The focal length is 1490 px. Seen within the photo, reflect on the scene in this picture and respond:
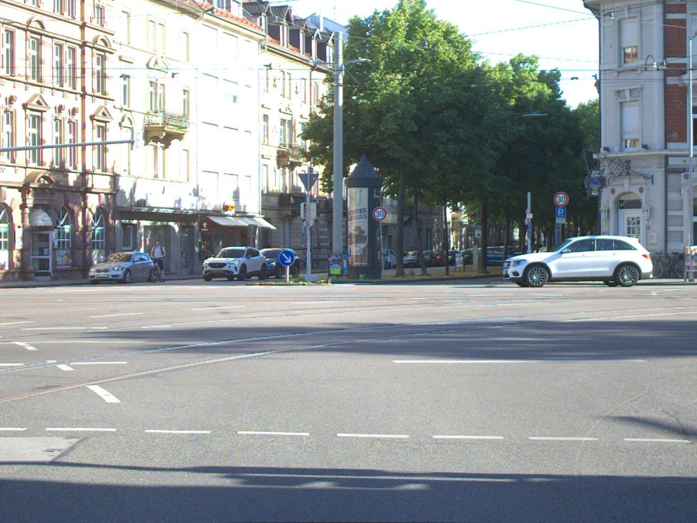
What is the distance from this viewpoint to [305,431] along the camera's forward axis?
1108 cm

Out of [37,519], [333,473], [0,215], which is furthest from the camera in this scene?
[0,215]

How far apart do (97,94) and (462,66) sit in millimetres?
18040

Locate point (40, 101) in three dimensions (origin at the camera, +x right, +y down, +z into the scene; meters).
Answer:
(-14.01, -7.21, 67.82)

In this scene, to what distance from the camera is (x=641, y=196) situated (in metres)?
59.0

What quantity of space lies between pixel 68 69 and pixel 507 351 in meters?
55.3

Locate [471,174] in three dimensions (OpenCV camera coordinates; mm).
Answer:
(6582, -4641, 79688)

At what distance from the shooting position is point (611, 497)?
8.71 meters

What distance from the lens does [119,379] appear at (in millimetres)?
14666

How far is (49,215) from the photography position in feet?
224

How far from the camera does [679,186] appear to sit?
57590mm

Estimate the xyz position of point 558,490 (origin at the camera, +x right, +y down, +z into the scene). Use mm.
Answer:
(1254, 1356, 8923)

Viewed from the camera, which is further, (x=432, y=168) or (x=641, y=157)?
(x=432, y=168)

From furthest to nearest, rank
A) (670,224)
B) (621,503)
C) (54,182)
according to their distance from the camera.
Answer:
1. (54,182)
2. (670,224)
3. (621,503)

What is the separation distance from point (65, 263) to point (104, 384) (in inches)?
2216

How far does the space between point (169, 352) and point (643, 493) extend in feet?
33.4

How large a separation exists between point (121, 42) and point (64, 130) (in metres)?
7.38

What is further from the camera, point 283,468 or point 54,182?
point 54,182

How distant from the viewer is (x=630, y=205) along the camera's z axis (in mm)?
59482

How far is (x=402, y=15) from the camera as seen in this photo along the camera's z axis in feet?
224

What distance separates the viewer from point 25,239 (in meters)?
67.0

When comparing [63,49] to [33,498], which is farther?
[63,49]

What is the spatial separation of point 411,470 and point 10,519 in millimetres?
2744
